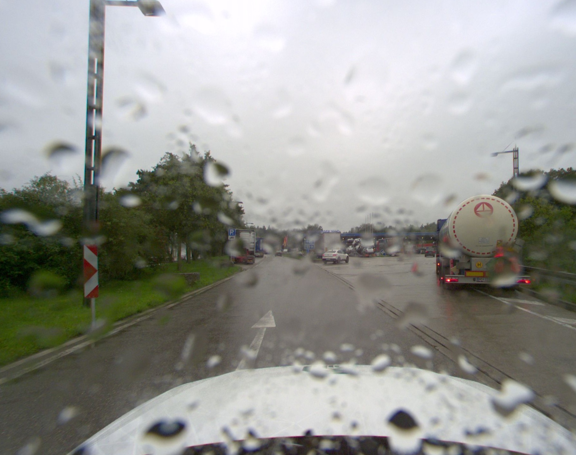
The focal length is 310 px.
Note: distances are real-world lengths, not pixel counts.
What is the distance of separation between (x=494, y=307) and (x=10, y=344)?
32.2 feet

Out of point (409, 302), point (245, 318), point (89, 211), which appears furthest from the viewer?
point (89, 211)

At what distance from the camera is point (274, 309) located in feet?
26.8

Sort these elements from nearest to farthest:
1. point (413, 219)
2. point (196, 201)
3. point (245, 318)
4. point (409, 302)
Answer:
point (245, 318), point (409, 302), point (413, 219), point (196, 201)

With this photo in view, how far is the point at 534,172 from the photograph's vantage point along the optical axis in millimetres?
35386

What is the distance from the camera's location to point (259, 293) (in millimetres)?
11287

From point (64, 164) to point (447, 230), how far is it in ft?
33.2

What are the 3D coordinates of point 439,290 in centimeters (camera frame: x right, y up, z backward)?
(499, -204, -945)

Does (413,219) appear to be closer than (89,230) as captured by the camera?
Yes

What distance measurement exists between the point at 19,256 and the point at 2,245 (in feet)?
1.72

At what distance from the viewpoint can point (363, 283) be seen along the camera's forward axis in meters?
13.4

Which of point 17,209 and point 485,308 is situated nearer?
point 485,308

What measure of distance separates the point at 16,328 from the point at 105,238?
2726 millimetres

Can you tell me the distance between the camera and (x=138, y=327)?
6313 mm

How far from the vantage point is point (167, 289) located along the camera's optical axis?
39.9ft

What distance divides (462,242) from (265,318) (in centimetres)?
695

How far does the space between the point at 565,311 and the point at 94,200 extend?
51.2 ft

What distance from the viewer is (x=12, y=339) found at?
219 inches

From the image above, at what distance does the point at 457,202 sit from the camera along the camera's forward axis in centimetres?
969

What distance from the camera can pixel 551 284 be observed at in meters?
9.96

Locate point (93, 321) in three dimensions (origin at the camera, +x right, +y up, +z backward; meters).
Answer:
(-4.32, -2.12, -7.43)

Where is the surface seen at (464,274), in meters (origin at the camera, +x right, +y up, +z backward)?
(5.62, -1.46, -9.08)
